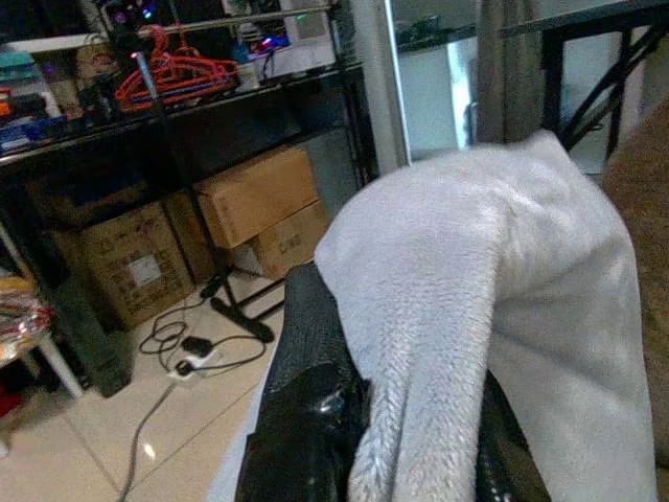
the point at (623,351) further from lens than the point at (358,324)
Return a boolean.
true

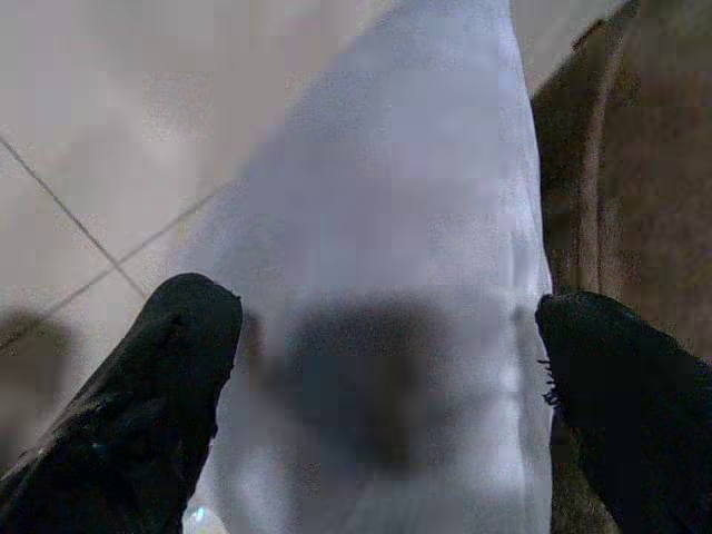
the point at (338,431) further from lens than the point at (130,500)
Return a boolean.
true

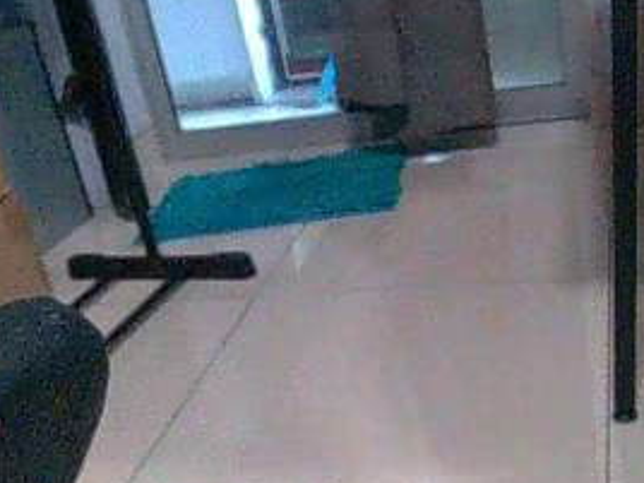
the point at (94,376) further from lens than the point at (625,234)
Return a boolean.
false

